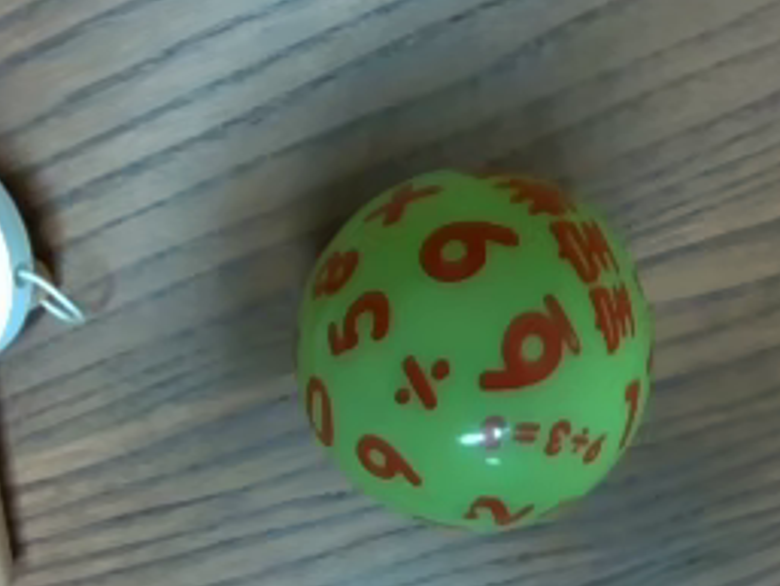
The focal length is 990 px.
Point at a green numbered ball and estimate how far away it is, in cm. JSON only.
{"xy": [478, 311], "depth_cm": 15.3}
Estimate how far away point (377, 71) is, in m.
0.205
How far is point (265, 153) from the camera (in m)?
0.209
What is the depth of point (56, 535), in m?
0.229
